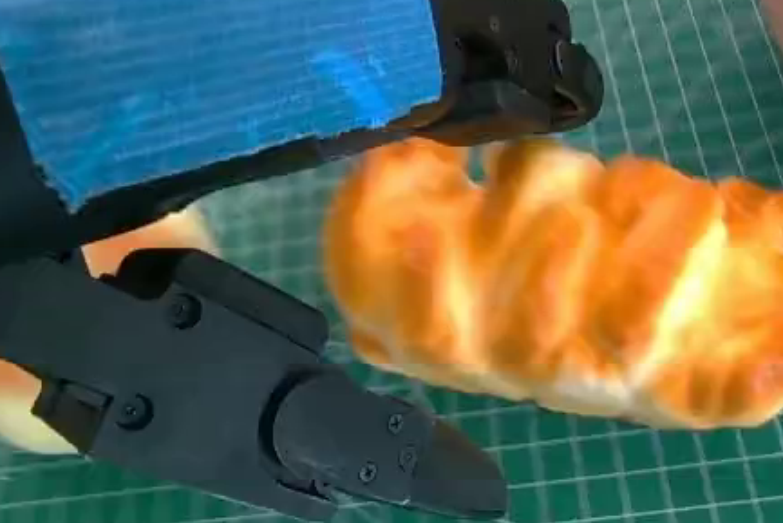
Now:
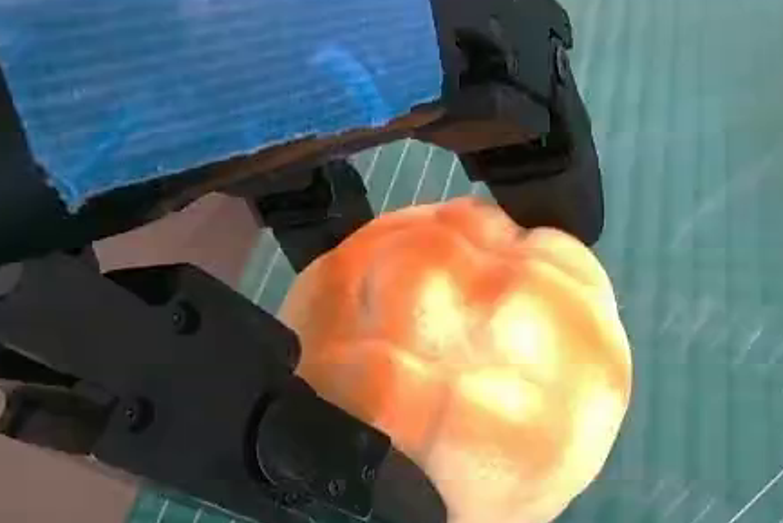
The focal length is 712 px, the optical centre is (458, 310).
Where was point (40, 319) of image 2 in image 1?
on the gripper
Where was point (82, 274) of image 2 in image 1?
on the gripper
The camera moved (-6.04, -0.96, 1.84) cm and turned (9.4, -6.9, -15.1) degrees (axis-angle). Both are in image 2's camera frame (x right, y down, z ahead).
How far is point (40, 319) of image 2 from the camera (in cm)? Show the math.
Match in image 1: it moves with the camera, so can't triangulate
Estimated depth ≈ 7.0 cm
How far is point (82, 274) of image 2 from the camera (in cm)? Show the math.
Match in image 1: it moves with the camera, so can't triangulate
Estimated depth ≈ 7.4 cm
